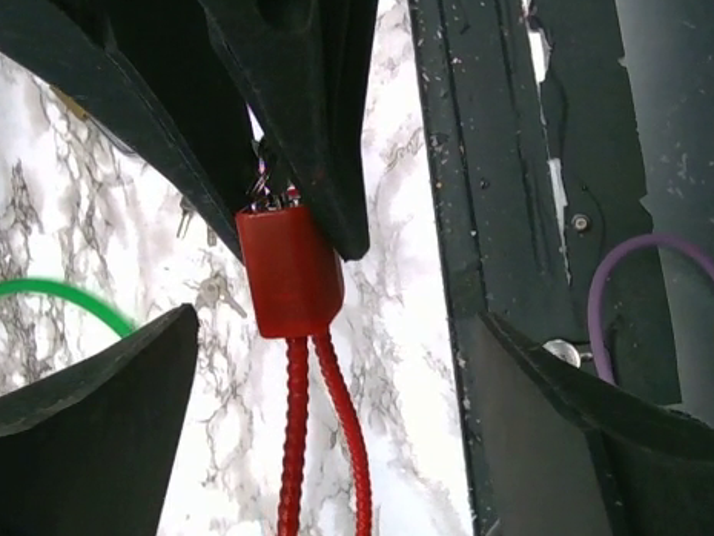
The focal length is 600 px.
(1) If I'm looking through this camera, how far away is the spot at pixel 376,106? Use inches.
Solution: 18 inches
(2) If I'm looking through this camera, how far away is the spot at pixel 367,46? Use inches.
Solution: 5 inches
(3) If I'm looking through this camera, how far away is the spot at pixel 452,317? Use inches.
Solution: 18 inches
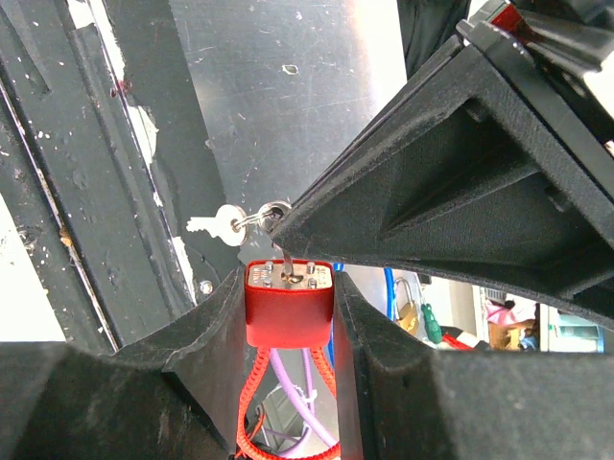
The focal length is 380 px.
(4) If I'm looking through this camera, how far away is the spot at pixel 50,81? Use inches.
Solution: 9 inches
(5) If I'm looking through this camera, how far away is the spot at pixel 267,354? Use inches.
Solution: 6 inches
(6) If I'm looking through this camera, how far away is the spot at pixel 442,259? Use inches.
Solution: 4 inches
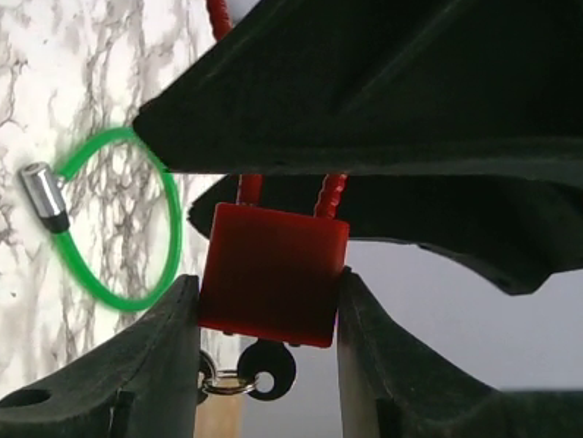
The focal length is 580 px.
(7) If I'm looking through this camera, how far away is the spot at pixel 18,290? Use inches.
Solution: 17 inches
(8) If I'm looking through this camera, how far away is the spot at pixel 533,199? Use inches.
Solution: 7 inches
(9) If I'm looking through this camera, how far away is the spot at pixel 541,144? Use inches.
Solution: 4 inches
